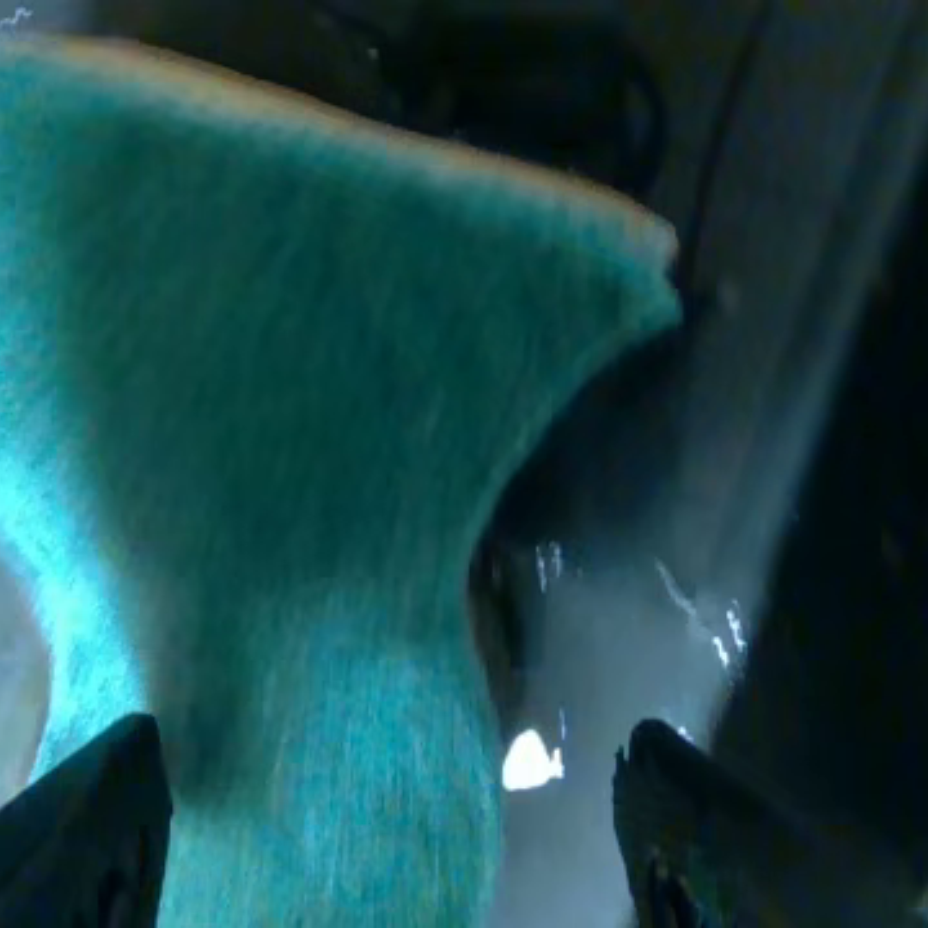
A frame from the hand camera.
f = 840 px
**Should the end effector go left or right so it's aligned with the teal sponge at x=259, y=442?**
left

